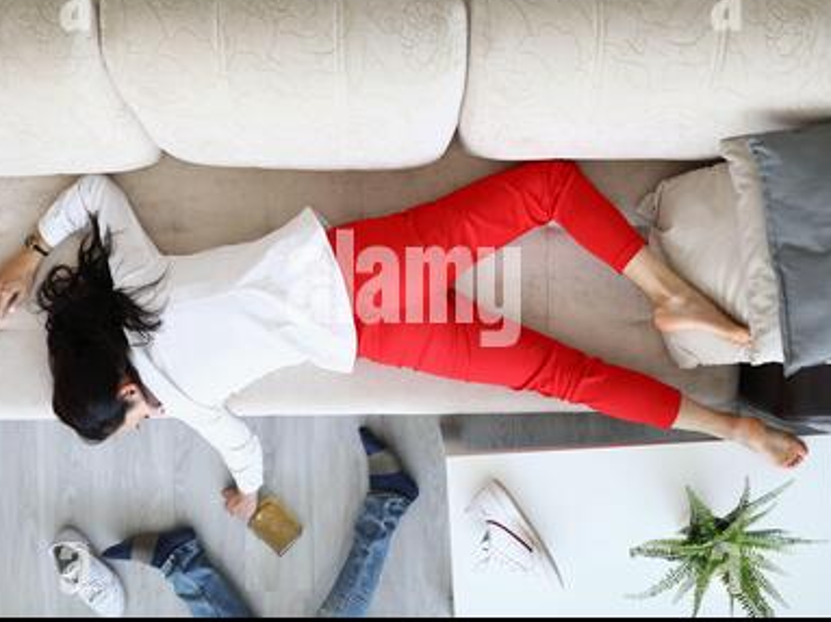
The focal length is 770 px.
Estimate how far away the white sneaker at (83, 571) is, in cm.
174.5
